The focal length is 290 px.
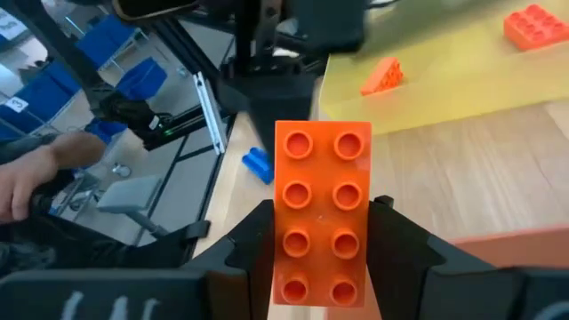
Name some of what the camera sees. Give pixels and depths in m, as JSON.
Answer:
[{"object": "orange block", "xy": [324, 213], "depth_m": 0.094}]

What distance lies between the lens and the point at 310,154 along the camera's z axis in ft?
0.309

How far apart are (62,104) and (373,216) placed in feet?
12.425

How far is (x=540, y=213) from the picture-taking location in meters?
0.211

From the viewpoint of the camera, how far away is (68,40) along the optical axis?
506 millimetres

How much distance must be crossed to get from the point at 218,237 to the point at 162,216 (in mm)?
2044

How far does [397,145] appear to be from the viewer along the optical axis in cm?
31.9

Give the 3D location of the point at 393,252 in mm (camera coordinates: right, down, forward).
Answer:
(28, 23, 73)

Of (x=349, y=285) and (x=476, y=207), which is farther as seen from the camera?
(x=476, y=207)

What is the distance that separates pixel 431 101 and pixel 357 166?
0.240 meters

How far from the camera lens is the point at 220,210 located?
0.422 meters

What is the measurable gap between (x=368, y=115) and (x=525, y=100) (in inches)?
5.63

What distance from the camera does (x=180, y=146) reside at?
2.833 metres

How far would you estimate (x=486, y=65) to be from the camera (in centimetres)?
25.2

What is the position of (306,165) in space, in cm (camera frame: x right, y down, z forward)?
(0.7, 0.2, 9.5)

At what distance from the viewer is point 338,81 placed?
0.381 meters

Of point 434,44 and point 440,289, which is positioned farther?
point 434,44

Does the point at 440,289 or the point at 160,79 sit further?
the point at 160,79
